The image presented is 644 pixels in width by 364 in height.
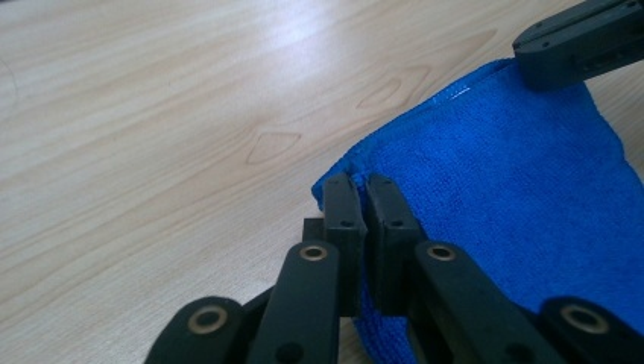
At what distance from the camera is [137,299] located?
123mm

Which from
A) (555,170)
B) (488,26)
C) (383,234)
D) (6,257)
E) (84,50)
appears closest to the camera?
(383,234)

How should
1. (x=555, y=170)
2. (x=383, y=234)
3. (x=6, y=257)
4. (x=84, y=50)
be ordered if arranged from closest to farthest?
(x=383, y=234)
(x=6, y=257)
(x=555, y=170)
(x=84, y=50)

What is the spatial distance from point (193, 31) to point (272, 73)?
6.1 centimetres

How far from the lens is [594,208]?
0.493 feet

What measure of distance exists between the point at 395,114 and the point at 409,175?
0.192ft

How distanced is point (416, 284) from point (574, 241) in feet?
0.37

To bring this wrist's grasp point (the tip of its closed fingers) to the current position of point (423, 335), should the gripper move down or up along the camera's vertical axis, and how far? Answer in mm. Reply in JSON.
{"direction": "down", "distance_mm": 24}

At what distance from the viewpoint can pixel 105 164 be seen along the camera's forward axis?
0.15 m

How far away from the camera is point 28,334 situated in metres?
0.12

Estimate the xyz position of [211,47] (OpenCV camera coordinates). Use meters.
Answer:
(-0.067, -0.081, 0.198)

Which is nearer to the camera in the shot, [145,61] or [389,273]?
[389,273]

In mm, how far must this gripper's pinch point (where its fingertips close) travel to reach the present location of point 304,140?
65

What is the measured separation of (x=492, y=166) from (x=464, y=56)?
3.78 inches

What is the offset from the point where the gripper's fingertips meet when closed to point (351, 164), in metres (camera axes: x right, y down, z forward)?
(0.001, -0.014, 0.006)

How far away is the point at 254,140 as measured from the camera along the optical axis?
16.6 cm

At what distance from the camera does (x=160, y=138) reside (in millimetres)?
161

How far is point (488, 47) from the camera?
0.22 metres

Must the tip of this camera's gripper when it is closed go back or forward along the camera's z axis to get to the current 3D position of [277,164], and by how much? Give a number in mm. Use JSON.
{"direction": "forward", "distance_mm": 46}

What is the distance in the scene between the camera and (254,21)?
0.21m

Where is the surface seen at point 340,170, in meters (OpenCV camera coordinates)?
(0.007, -0.004, 0.118)

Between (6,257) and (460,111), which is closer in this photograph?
(6,257)

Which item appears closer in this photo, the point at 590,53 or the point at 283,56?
the point at 590,53

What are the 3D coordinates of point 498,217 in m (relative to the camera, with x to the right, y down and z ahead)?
(0.077, 0.015, 0.143)

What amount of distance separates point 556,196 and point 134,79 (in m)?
0.22

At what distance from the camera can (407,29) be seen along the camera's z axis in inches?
8.81

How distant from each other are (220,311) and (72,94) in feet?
0.57
